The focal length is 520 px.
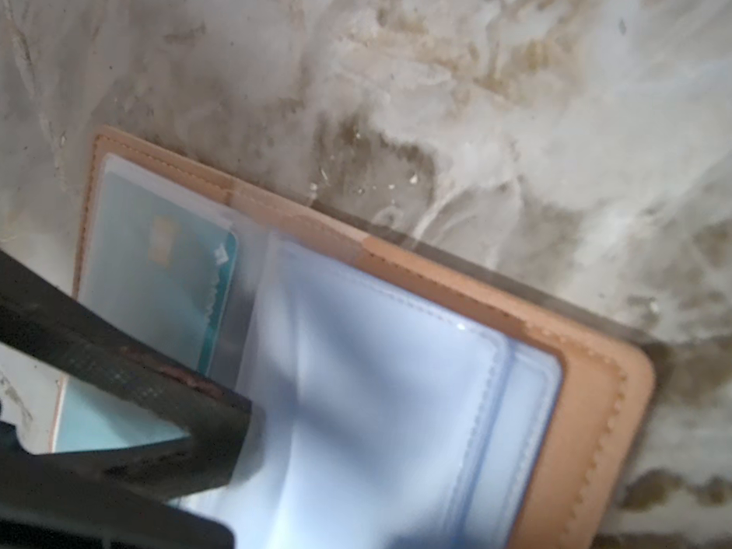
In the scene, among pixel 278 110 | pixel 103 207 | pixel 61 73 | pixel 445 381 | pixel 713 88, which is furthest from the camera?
pixel 61 73

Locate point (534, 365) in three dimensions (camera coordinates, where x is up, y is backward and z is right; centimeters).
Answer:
(-1.5, -8.7, 2.9)

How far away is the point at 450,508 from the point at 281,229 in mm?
67

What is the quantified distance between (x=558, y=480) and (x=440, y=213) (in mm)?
50

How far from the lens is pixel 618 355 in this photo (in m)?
0.081

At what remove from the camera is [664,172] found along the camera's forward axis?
7.9 centimetres

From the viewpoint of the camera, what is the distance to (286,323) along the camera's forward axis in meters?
0.119

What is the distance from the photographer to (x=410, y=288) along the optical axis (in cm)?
10.2

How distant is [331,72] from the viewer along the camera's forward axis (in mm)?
119

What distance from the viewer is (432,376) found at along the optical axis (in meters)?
0.097

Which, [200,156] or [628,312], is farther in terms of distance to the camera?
[200,156]

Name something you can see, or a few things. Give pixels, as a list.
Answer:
- clear sleeve (366, 385)

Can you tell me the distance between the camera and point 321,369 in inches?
4.41

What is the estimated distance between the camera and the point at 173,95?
153 mm

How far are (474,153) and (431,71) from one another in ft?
0.061

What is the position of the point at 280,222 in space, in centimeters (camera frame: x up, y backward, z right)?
(1.1, -12.3, -1.9)

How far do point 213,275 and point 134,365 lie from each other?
0.034 m
